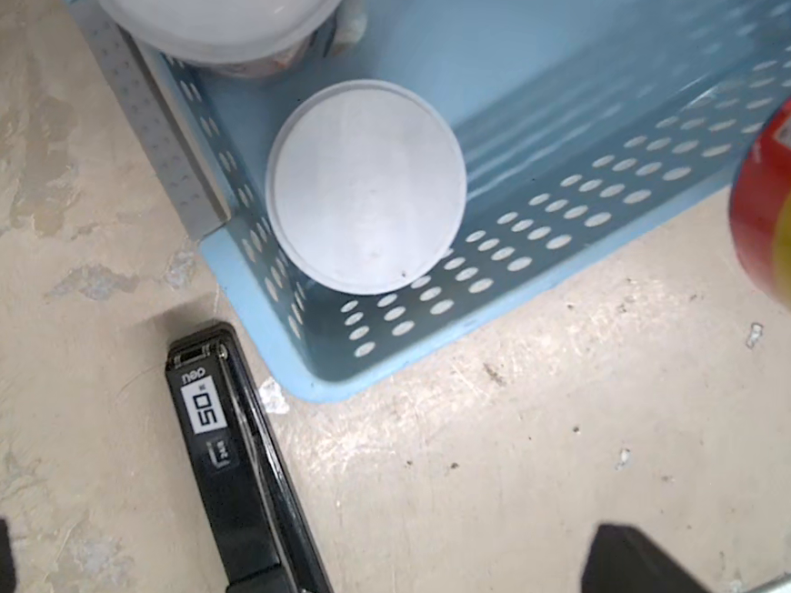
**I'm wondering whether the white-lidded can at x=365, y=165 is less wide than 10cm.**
Yes

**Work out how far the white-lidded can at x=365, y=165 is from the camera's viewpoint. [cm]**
19.7cm

